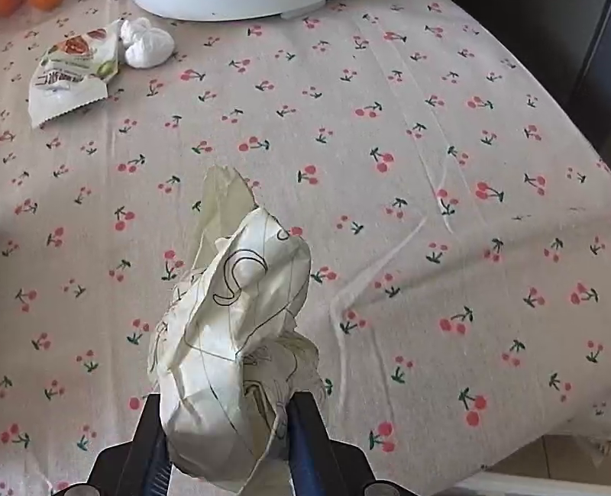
How far would I have to move to get from point [323, 285] to point [168, 298] in a straight line?
(a) 7.8 cm
(b) 3.7 cm
(c) 16.6 cm
(d) 1.7 cm
a
Point [515, 30] — depth?
(a) 28.4 cm
(b) 49.3 cm
(c) 16.4 cm
(d) 85.4 cm
b
Guess how far point [318, 296] is from the lens.
(a) 3.1 cm
(b) 22.4 cm
(c) 11.6 cm
(d) 6.0 cm
b
How far does the camera sit from point [264, 336]?
(a) 10.3 cm
(b) 20.2 cm
a
What's the length of the vector from point [318, 296] to point [363, 197]?
(a) 17.0 cm
(b) 6.6 cm
(c) 27.4 cm
(d) 10.6 cm
b
Point [515, 30] is how far from point [567, 298]?
(a) 221.0 cm
(b) 72.7 cm
(c) 126.8 cm
(d) 41.7 cm
d
Find the distance between point [168, 298] and the camera.
(a) 23.0 cm
(b) 15.1 cm
(c) 35.1 cm
a
Camera distance of point [323, 285]?
(a) 13.1 cm
(b) 39.0 cm
(c) 67.3 cm
(d) 22.6 cm
d
